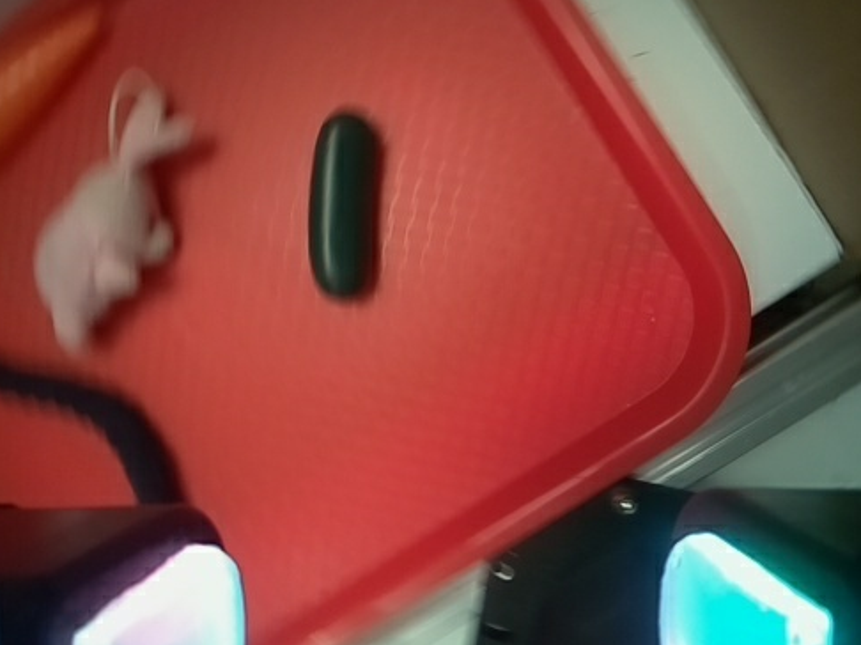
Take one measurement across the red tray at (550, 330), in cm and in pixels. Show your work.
True size: about 26.2 cm
Edge pixels: (105, 380), (599, 47)
Size in pixels = sqrt((599 - 105)^2 + (380 - 47)^2) = 596 px
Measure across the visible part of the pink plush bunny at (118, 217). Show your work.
True size: about 10.6 cm
Edge pixels: (57, 338), (169, 119)
Size in pixels = sqrt((169 - 57)^2 + (338 - 119)^2) = 246 px
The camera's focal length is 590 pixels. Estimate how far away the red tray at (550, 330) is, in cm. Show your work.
Distance from the camera = focal length * true size / size in pixels = 590 * 26.2 / 596 = 25.9 cm
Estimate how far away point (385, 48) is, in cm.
24.7
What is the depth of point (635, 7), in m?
0.238
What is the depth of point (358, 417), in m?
0.264
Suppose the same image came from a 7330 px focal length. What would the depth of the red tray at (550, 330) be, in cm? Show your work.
Distance from the camera = focal length * true size / size in pixels = 7330 * 26.2 / 596 = 322.2 cm
